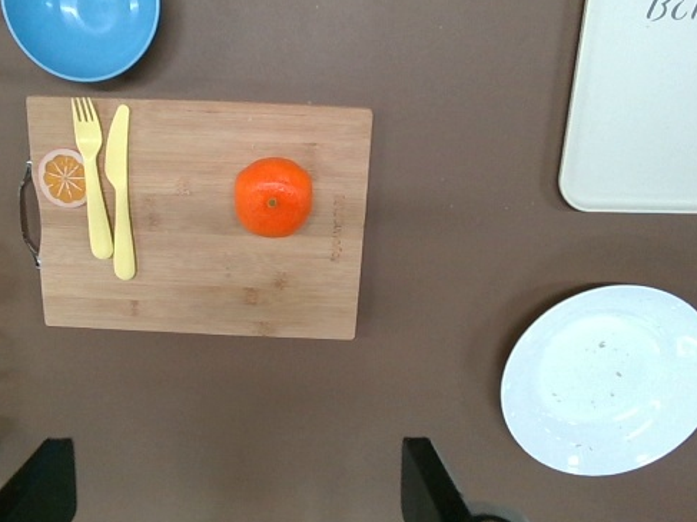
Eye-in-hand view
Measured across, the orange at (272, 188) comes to 6.7 cm.
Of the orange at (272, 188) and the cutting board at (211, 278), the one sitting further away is the cutting board.
